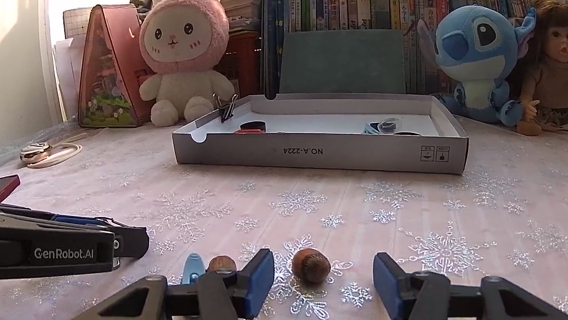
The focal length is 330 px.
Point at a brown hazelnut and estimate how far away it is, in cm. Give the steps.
Position in the image: (310, 266)
Endpoints: (294, 255), (326, 277)
Apparent size = √((326 − 294)² + (277 − 255)²) = 39 px
Real size ≈ 2.1 cm
Depth = focal length × real size ÷ apparent size = 330 × 2.1 ÷ 39 = 17.8 cm
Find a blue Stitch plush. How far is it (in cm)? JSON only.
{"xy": [475, 47], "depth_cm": 40.2}
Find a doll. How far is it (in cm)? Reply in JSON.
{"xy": [552, 80], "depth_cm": 41.2}
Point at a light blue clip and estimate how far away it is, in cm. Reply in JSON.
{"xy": [192, 267], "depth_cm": 16.0}
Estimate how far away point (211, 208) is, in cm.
24.7
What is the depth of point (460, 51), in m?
0.419
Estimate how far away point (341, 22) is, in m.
0.568
